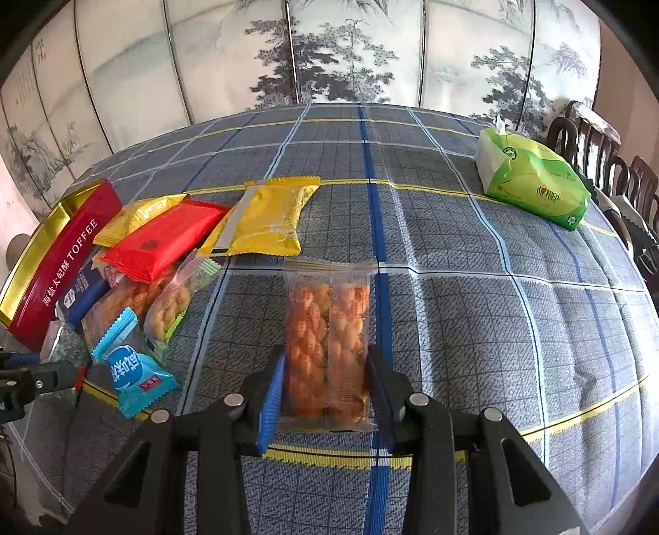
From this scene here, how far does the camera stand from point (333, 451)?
0.323 ft

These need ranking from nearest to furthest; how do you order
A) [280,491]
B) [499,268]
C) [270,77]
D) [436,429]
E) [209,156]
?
[436,429] < [280,491] < [499,268] < [209,156] < [270,77]

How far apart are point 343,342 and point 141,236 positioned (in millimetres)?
162

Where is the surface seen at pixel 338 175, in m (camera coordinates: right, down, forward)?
(0.014, -0.108, 0.235)

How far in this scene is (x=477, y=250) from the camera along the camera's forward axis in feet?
0.54

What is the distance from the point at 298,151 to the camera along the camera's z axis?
0.915 ft

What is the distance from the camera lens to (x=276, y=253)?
6.05 inches

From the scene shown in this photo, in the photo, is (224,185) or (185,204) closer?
(185,204)

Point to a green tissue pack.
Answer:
[531, 181]

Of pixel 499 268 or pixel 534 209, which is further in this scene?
pixel 534 209

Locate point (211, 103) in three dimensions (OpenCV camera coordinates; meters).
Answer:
(-0.468, -0.754, 0.771)

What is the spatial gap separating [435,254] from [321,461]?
0.15 m

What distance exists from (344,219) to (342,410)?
14.1 cm

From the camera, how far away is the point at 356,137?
0.983ft

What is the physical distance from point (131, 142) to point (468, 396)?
4.776ft

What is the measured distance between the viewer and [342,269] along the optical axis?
0.13 m

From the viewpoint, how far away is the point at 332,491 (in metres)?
0.09

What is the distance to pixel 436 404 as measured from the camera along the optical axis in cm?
7.1
